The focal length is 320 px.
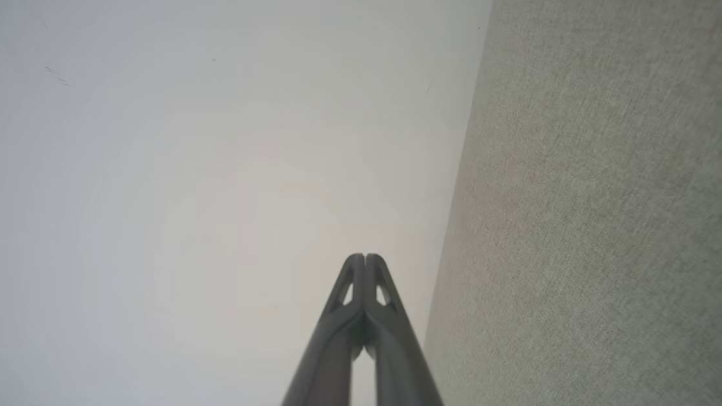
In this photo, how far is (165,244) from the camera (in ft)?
1.857

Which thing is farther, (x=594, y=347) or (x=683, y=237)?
(x=594, y=347)

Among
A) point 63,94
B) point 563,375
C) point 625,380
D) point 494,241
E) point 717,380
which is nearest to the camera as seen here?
point 717,380

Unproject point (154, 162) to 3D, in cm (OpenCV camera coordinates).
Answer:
(-32.5, -6.4, 50.3)

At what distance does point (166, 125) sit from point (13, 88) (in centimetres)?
21.1

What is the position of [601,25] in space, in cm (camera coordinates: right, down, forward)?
(12.5, -9.3, 16.4)

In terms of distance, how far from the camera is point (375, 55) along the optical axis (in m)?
0.491

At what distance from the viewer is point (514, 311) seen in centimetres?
24.2

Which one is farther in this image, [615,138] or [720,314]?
[615,138]

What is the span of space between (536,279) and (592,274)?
0.050 meters

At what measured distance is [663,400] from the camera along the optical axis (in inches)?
5.04

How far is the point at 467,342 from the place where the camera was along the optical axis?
0.335 m

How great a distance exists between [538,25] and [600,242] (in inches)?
6.15

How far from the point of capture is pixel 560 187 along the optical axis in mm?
194

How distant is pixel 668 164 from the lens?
129 mm

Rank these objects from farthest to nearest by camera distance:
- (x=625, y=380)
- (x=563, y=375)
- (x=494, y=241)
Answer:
(x=494, y=241) > (x=563, y=375) > (x=625, y=380)

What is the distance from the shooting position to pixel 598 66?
166 mm

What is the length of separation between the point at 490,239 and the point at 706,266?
0.570 feet

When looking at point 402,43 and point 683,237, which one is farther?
point 402,43

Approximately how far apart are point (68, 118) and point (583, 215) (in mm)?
634

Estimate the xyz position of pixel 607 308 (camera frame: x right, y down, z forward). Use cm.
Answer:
(12.3, 5.3, 15.7)

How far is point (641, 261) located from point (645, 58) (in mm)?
90

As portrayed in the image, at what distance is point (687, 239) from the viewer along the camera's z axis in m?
0.120
